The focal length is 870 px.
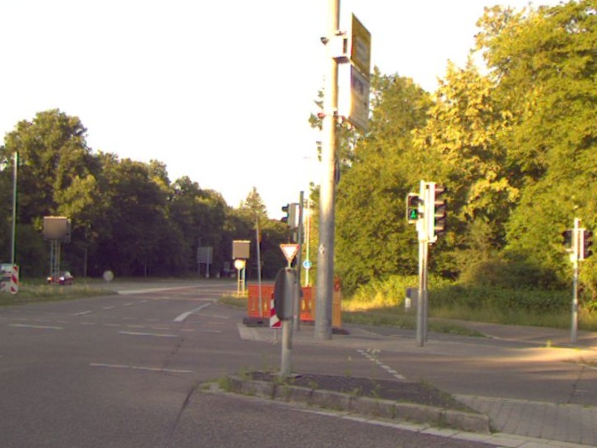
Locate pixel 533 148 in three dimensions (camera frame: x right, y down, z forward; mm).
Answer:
(11910, -3630, 45980)

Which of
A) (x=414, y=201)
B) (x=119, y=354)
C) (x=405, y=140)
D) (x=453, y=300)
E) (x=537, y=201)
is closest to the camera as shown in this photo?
(x=119, y=354)

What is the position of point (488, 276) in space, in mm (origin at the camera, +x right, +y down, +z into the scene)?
(8877, 2394, 42081)

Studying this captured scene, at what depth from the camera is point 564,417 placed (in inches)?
336

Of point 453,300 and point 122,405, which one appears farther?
point 453,300

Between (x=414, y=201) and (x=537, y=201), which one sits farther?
(x=537, y=201)

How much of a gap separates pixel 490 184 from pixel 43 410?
4492 cm

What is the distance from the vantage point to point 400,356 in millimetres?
14798

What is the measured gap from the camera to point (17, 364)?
35.6 feet

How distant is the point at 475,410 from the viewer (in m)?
8.03

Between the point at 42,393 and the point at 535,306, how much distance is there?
27.6 m

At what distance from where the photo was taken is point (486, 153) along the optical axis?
175ft

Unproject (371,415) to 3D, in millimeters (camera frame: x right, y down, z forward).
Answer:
(683, 1756, 8348)

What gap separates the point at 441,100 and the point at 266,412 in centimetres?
4563

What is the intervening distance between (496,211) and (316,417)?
43.9 meters

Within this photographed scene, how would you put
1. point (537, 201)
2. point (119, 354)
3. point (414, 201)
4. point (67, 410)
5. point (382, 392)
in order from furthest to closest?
point (537, 201)
point (414, 201)
point (119, 354)
point (382, 392)
point (67, 410)

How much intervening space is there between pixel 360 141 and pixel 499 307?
107 ft

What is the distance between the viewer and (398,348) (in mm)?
16442

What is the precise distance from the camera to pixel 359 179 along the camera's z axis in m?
48.8

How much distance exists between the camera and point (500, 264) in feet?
123

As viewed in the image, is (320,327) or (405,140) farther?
(405,140)

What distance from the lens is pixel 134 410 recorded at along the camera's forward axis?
774 cm

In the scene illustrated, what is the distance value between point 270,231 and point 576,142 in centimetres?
1644
